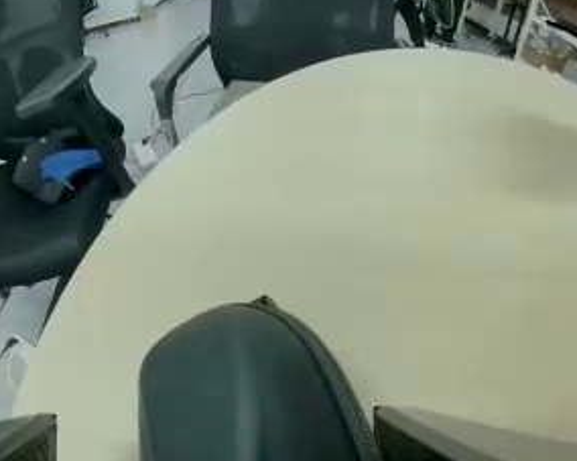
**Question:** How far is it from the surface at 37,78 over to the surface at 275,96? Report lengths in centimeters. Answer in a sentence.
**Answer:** As the crow flies, the surface at 37,78 to the surface at 275,96 is 76.6cm.

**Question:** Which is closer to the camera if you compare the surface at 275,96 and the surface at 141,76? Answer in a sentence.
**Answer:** Looking at the surface at 275,96 and the surface at 141,76, the camera sits closer to the surface at 275,96.

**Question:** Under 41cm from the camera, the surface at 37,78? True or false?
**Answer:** false

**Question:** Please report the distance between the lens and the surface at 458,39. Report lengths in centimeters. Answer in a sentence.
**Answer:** The z-distance from the camera to the surface at 458,39 is 307.1cm.

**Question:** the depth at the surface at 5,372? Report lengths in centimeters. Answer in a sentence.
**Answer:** The range from the camera to the surface at 5,372 is 71.3cm.

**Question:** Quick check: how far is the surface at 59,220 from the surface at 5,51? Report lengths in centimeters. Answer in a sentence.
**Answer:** Measured point to point, the surface at 59,220 and the surface at 5,51 are 52.6cm apart.

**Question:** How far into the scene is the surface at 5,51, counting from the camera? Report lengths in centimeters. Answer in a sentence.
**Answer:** The surface at 5,51 lies at roughly 54.6cm from the camera.

